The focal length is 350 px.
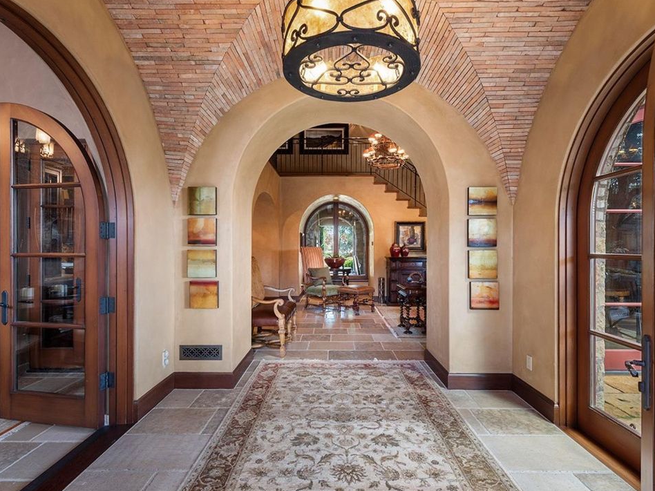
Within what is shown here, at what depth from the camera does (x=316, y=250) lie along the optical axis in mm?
8893

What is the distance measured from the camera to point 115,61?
2.64m

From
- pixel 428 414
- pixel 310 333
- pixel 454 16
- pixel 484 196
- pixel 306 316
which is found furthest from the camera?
pixel 306 316

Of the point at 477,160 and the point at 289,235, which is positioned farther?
the point at 289,235

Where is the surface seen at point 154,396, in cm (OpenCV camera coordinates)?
(-158, 137, 316)

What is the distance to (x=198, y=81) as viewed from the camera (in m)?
2.93

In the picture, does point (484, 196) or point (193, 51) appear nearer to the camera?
point (193, 51)

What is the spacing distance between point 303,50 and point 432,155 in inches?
106

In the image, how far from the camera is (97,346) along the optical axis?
2.73 meters

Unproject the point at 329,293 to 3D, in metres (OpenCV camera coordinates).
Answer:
(0.03, 0.98, 7.23)

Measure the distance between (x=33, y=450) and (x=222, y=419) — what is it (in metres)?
1.27

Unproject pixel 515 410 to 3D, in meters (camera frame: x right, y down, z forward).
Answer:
(1.66, 1.46, 3.11)

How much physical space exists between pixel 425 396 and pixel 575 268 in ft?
5.70

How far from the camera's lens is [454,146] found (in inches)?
140

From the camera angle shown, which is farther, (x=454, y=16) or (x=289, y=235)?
(x=289, y=235)

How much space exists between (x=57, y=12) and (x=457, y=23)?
2.69 meters

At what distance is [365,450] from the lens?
2.43m

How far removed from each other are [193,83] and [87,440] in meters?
2.92

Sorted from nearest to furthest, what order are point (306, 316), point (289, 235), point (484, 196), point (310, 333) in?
point (484, 196) → point (310, 333) → point (306, 316) → point (289, 235)

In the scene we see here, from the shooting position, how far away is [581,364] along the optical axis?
279 cm

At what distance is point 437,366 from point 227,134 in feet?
11.2

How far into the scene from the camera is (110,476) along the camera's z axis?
2162 millimetres

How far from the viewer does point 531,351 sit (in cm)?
321
